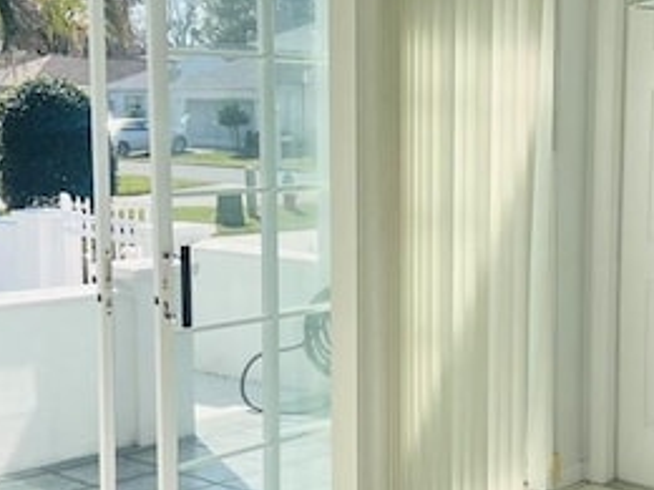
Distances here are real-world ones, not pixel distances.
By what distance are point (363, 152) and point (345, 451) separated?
3.02 feet

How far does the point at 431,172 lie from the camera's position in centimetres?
369

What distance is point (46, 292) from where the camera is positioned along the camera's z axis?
4.78 meters

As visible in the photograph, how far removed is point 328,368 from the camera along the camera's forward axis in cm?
363

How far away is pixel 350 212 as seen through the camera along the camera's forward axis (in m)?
3.50

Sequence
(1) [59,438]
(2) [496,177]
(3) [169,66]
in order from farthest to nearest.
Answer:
1. (1) [59,438]
2. (2) [496,177]
3. (3) [169,66]

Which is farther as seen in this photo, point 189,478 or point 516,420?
point 516,420

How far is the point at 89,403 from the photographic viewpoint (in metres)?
4.79

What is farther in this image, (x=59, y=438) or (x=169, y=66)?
(x=59, y=438)

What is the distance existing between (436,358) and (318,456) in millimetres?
492

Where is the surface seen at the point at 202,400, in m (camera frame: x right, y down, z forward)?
(-0.35, 0.45, 3.39)

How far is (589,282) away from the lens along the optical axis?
4392 mm

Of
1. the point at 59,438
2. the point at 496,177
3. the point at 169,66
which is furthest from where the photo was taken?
the point at 59,438

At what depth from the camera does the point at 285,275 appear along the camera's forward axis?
3.55 meters

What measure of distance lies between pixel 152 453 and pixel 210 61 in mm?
1772

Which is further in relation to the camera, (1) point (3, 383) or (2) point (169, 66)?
(1) point (3, 383)

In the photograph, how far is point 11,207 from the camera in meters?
6.50

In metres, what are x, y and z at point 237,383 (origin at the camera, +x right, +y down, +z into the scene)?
(-0.26, 0.41, 3.46)

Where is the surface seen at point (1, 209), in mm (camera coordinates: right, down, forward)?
(-1743, -189, 6458)

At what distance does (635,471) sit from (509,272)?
1027mm

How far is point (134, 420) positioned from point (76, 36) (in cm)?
311

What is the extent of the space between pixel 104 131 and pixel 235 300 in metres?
0.61

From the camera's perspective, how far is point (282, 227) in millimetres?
3517
